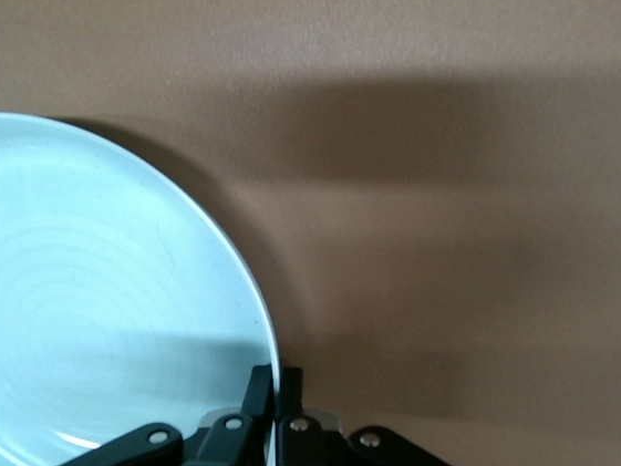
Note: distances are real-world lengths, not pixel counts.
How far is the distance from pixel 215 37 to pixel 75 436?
17.1 centimetres

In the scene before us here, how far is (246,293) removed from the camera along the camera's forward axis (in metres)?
0.15

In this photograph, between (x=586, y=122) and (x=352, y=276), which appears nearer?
(x=586, y=122)

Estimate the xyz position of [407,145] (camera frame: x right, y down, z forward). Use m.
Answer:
(0.029, -0.026, 0.128)

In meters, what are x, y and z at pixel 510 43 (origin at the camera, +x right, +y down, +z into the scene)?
(0.054, -0.051, 0.116)

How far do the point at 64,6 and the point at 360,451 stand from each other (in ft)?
0.51

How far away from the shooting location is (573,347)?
0.14 metres

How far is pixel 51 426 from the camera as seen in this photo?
18.1cm

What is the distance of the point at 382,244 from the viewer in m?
0.14

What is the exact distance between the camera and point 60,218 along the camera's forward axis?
15.2cm

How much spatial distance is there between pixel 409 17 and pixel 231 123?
0.06 metres

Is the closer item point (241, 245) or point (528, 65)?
point (528, 65)

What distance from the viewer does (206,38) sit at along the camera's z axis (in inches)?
5.06

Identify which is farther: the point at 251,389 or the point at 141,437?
the point at 251,389

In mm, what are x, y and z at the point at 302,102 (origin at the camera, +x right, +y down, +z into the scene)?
(-2, -39, 129)

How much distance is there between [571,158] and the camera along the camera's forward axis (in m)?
0.12

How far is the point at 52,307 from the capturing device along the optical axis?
0.17 meters

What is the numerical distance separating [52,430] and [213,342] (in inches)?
3.55

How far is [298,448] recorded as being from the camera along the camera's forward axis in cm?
10.5

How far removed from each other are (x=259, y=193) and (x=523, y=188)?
0.08m
